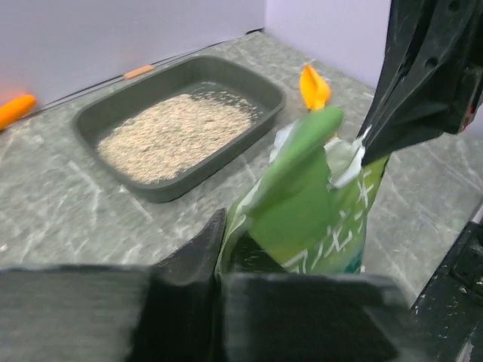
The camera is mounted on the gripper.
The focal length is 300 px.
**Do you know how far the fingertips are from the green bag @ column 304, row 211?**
About 44 mm.

